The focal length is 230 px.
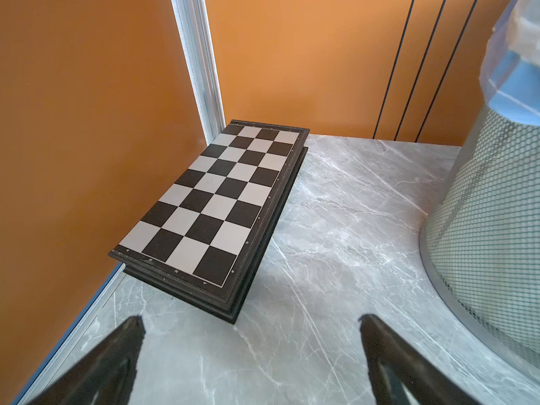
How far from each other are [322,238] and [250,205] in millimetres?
101

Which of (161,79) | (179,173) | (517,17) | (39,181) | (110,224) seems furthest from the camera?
(179,173)

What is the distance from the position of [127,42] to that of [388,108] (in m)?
0.43

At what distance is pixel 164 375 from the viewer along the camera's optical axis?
0.20m

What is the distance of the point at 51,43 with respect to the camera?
20.6cm

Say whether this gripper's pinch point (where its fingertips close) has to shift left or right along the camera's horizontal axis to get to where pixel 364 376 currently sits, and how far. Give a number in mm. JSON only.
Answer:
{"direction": "right", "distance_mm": 87}

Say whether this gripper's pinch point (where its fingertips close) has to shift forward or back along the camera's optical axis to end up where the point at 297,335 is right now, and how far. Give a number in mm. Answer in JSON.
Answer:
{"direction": "forward", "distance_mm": 127}

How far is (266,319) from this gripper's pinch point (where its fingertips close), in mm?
152

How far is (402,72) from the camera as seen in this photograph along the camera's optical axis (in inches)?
15.12

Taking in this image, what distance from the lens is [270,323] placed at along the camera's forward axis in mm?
231

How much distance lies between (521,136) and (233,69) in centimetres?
42.7

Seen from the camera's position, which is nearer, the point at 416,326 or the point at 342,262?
the point at 416,326

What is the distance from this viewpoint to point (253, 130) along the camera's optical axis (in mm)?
417

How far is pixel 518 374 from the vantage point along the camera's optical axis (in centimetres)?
20.2

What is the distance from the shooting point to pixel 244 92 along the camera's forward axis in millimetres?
471

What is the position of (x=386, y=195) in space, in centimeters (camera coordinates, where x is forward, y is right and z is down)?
(34.5, 16.8, -0.9)

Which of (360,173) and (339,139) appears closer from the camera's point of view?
(360,173)

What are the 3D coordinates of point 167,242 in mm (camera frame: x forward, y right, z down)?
(256, -119, 44)

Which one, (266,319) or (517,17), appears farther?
(266,319)

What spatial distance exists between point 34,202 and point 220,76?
14.78 inches

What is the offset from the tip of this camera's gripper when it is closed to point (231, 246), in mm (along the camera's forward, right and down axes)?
(155, -37, -4)

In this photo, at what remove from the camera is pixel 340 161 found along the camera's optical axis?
0.41 metres

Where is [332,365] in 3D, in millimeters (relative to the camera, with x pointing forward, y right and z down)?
(207, 54, 135)

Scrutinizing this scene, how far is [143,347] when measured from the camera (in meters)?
0.22

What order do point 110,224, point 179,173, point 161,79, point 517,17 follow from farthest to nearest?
point 179,173
point 161,79
point 110,224
point 517,17

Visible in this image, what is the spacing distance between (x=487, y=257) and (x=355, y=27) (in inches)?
13.44

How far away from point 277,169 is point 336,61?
0.708 feet
